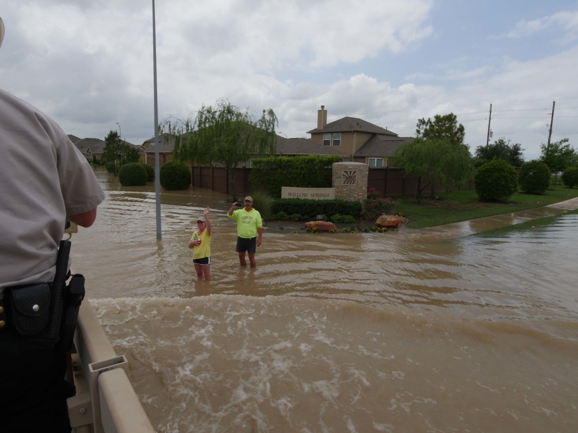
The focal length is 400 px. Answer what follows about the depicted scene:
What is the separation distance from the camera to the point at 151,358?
4.62 meters

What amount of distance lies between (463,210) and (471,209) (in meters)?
0.64

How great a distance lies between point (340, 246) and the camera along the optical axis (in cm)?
1113

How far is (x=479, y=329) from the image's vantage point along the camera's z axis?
5.71m

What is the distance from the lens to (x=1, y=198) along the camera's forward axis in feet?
4.26

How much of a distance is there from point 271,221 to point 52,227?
1319cm

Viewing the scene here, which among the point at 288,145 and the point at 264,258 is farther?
the point at 288,145

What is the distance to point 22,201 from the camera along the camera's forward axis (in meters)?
1.35

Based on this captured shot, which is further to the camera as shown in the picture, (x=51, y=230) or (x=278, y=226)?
(x=278, y=226)

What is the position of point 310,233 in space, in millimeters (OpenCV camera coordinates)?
(706, 555, 12945)

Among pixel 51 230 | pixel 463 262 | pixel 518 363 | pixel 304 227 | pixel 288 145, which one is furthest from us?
pixel 288 145

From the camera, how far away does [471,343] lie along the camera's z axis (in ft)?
17.4

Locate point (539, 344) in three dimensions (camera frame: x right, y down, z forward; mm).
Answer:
(3379, 1727, 5359)

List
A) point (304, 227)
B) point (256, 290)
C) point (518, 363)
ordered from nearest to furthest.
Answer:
point (518, 363) < point (256, 290) < point (304, 227)

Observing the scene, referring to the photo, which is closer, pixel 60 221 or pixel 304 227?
pixel 60 221

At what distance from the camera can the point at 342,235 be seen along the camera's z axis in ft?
41.7

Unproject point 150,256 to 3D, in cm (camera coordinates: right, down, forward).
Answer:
(-335, 96, 961)

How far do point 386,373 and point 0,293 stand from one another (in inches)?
161

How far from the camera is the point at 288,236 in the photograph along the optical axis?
40.3ft

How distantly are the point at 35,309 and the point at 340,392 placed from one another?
3.44 meters

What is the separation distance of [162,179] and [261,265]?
20156 mm

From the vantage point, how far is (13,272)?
131 cm

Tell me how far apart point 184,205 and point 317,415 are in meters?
16.9
